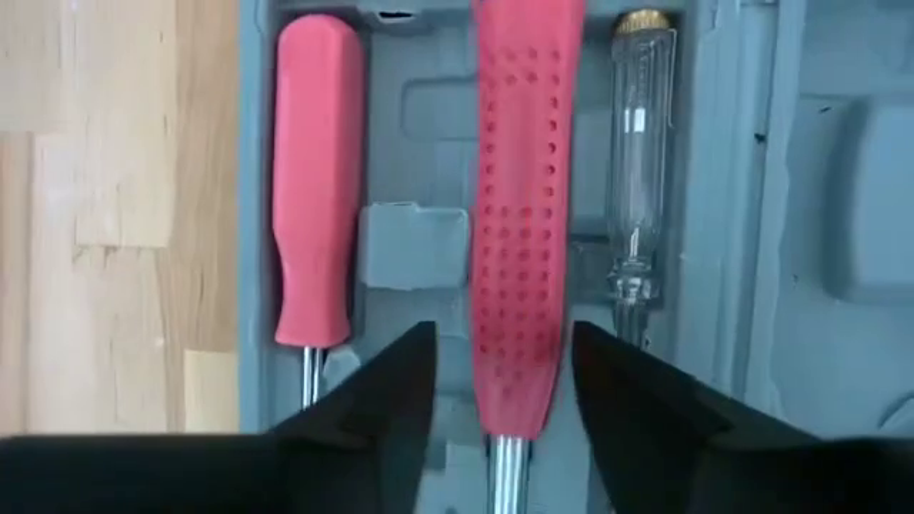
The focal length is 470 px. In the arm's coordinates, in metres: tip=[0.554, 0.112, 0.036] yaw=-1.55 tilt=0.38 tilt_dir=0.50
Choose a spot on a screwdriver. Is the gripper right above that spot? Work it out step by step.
Screwdriver: at (319, 54)
Going straight down, the gripper lands at: (504, 337)
Offset right in the picture ~ -0.048 m
Offset up in the picture ~ 0.070 m
Picture right, in the arm's axes = (cos(yaw), sin(yaw)) = (cos(-1.55), sin(-1.55)) = (0.021, -1.000)
Picture up, in the arm's axes = (-sin(yaw), cos(yaw)) = (1.000, 0.021)
Move = offset right * picture right + offset up * picture up = -0.048 * (0.021, -1.000) + 0.070 * (1.000, 0.021) = (0.069, 0.049) m
New position = tip + move = (0.554, 0.112) + (0.069, 0.049) = (0.623, 0.161) m
Distance to move = sqrt(0.069**2 + 0.049**2) = 0.085 m
Lined up (within 0.02 m)? 0.085 >= 0.02, so no
